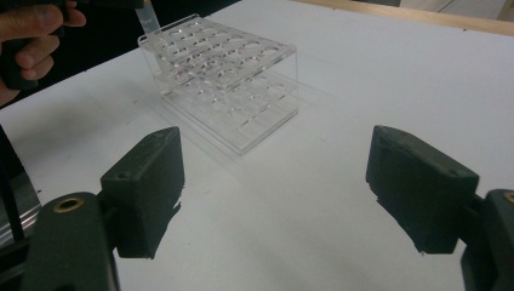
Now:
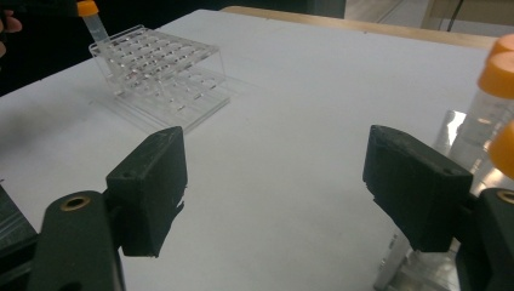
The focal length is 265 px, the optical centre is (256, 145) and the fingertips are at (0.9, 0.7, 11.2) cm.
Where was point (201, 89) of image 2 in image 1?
[267, 97]
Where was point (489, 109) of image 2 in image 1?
out of view
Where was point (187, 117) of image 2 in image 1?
[249, 131]
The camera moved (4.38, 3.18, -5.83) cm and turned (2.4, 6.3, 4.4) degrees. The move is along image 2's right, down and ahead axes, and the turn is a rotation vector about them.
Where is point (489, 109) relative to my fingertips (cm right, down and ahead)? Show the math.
Same point in image 1: out of view, so can't triangulate
Depth by eye: about 11.6 cm
Right of the camera = (x - centre x) * depth / focal length = (489 - 256) * 11.6 / 265 = 10.2 cm
Down from the camera = (y - centre y) * depth / focal length = (109 - 145) * 11.6 / 265 = -1.6 cm
Offset = (right, down, depth) - fingertips = (10.2, -1.6, 11.6) - (0.9, 0.7, 11.2) = (9.3, -2.3, 0.4) cm
Between the fingers? no
